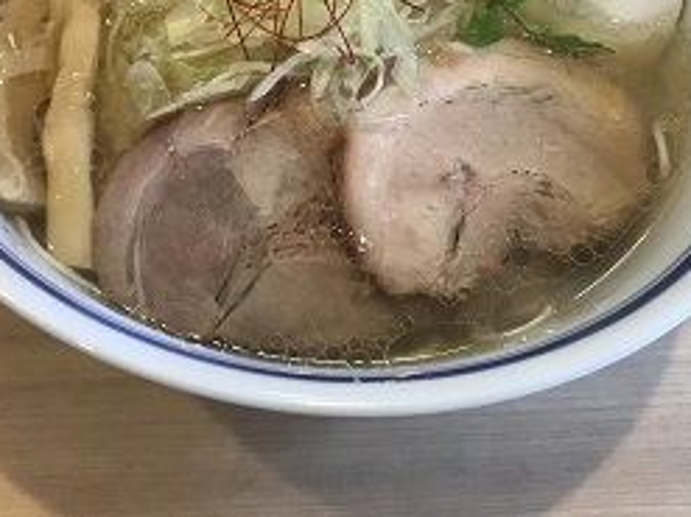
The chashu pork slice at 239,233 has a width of 0.057 m.
